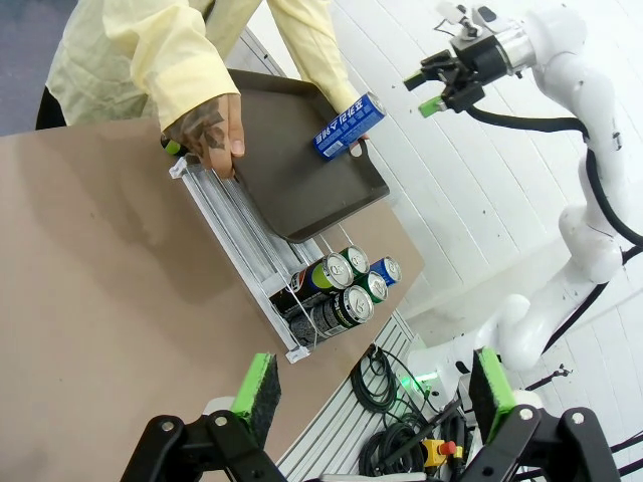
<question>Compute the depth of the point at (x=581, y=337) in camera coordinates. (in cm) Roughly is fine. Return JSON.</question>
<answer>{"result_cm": 172}</answer>
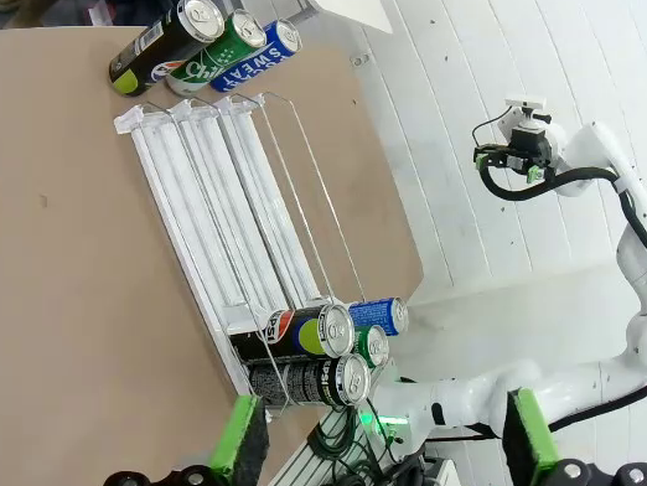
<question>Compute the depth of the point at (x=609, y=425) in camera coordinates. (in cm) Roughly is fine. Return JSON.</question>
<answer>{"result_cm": 185}</answer>
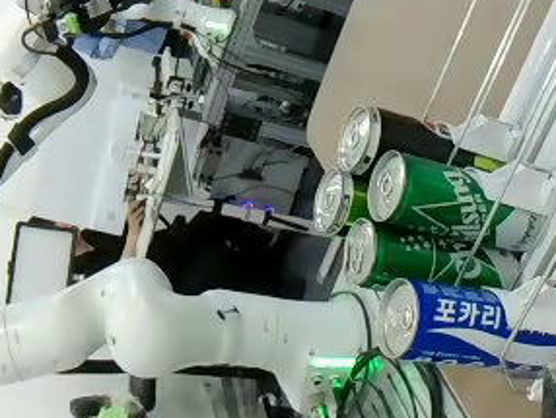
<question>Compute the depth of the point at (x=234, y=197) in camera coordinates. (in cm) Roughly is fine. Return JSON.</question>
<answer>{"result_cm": 342}</answer>
